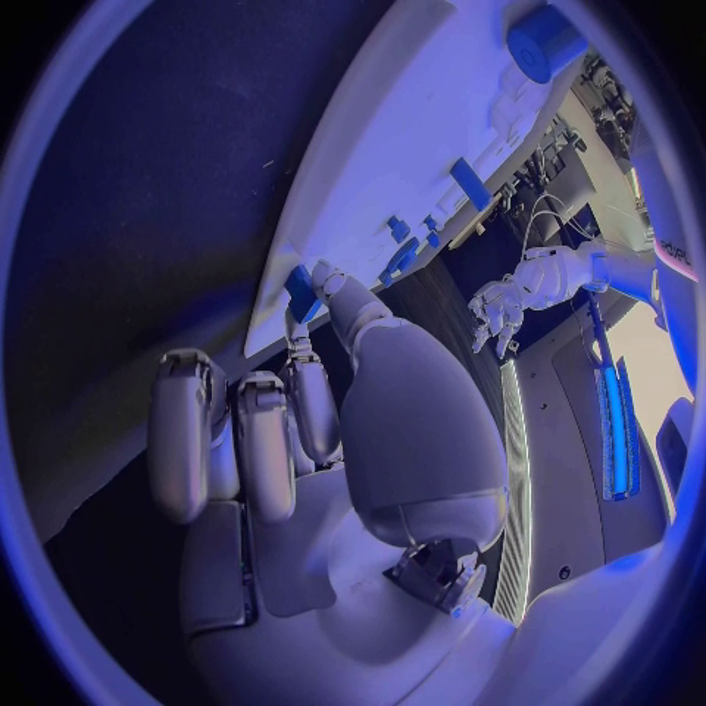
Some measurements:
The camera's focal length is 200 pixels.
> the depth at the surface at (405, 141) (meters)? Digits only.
0.069
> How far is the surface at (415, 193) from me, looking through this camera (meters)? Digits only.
0.121
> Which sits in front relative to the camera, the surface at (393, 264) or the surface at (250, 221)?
surface at (250, 221)
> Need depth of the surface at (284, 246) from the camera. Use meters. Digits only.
0.099
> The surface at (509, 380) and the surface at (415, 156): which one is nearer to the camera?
surface at (415, 156)
